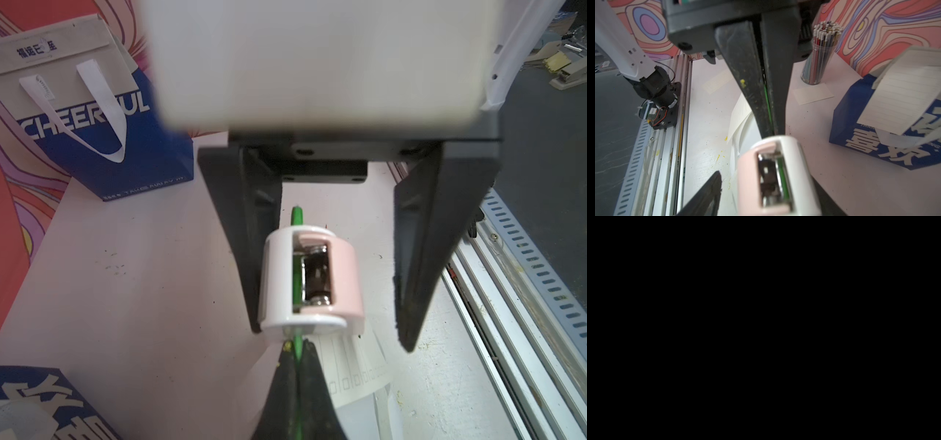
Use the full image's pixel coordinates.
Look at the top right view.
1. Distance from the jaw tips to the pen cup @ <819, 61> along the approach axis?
around 37.9 cm
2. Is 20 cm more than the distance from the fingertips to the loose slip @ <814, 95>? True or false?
false
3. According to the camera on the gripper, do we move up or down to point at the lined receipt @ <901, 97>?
up
